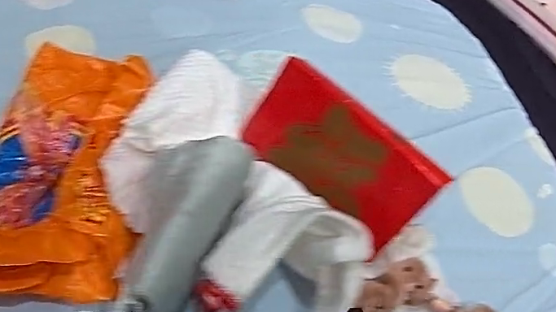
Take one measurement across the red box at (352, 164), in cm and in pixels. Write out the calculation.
Actual size ~ 8.8 cm
Edges: (267, 89), (413, 218)
Size in pixels = sqrt((413 - 267)**2 + (218 - 89)**2) = 195 px
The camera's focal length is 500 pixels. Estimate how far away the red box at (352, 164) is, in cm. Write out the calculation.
Distance from the camera = focal length * actual size / size in pixels = 500 * 8.8 / 195 = 22.6 cm
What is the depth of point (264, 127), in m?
0.237
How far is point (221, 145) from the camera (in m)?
0.198
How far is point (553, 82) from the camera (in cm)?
50.4
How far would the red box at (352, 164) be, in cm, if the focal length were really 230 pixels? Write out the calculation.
Distance from the camera = focal length * actual size / size in pixels = 230 * 8.8 / 195 = 10.4 cm
